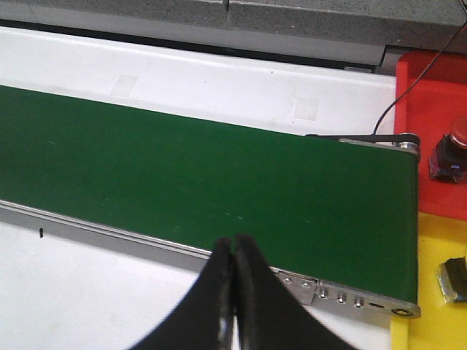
Aligning the TCP with the red button requires a shift to the right.
Counting only the direction the gripper points, the red tray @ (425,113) is ahead of the jaw tips by 36.8 cm.
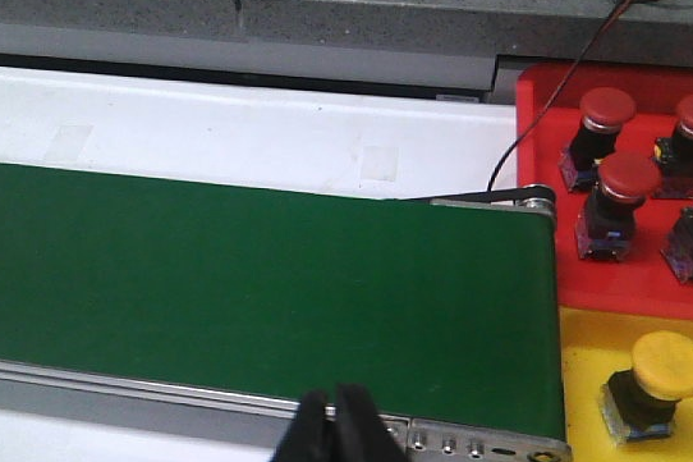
Aligning the TCP with the red tray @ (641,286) requires a shift to the right.
Counting only the direction the gripper points, the yellow button @ (671,369) is ahead of the jaw tips by 18.6 cm.
